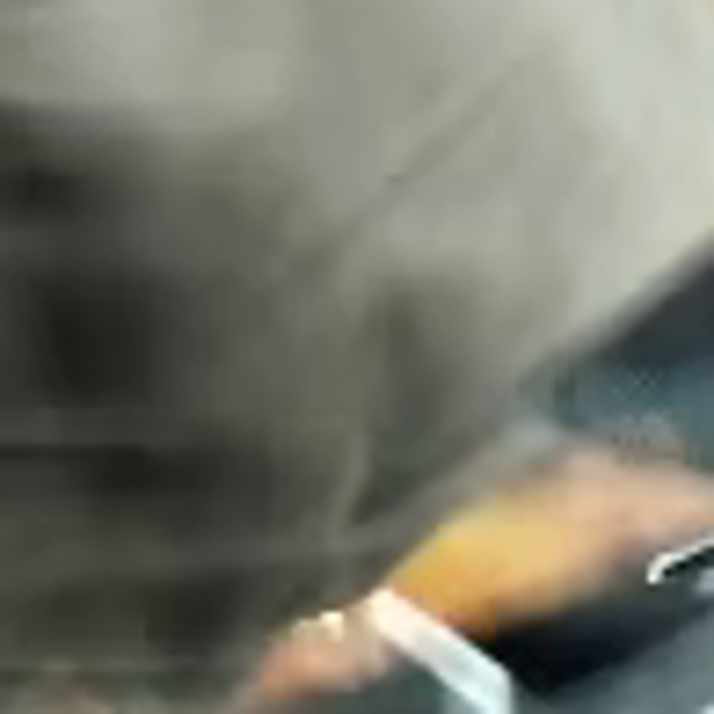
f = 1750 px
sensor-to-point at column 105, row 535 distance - 16.2 inches.
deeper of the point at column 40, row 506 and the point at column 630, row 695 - The point at column 630, row 695.
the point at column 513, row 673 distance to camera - 22.1 inches.
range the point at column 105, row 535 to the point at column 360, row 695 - 5.3 inches.
